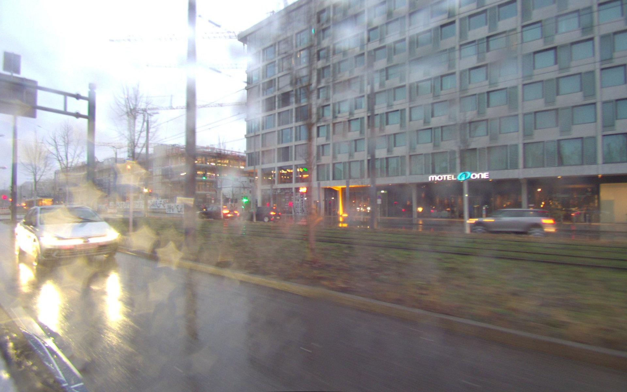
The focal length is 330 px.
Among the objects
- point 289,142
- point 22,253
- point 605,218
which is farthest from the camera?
point 289,142

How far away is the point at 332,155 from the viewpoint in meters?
46.6

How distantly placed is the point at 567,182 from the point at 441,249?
98.2ft

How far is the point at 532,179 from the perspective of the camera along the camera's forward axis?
1281 inches

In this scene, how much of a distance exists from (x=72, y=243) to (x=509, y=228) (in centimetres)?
1774

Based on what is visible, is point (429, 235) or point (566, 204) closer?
point (429, 235)

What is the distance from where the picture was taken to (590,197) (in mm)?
29679

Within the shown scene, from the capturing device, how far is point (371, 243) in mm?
10827

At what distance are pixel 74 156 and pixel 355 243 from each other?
19.2m

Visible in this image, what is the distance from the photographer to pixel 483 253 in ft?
27.3

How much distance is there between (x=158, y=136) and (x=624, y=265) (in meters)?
15.7

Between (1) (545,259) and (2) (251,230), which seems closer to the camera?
(1) (545,259)

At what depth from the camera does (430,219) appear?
39.1 m

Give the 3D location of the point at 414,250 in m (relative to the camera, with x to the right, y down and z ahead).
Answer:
(2.96, 1.49, 9.07)

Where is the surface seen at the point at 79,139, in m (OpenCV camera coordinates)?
(-14.55, -3.40, 20.71)

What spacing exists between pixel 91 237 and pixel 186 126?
4.04 meters

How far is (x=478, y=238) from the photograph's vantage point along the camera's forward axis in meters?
12.9

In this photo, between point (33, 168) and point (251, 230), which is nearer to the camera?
point (251, 230)

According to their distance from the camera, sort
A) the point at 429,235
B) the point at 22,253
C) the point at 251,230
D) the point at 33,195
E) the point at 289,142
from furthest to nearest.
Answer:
the point at 289,142, the point at 33,195, the point at 251,230, the point at 429,235, the point at 22,253

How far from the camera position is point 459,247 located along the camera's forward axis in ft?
31.0

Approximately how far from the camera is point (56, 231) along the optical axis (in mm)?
8167

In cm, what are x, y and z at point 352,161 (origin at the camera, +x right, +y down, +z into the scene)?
(591, -435, 4429)

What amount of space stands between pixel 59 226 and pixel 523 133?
1423 inches
